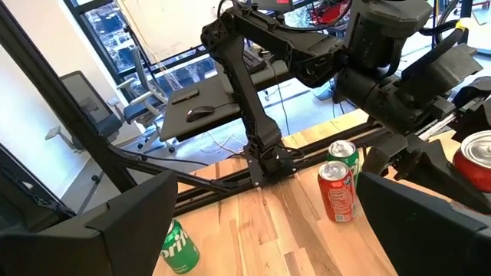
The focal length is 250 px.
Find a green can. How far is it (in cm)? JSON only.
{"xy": [179, 252], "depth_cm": 49.4}
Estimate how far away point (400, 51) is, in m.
0.28
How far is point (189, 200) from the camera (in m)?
0.72
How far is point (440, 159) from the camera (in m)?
0.24
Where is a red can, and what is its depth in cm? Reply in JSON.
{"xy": [334, 177], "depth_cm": 46.0}
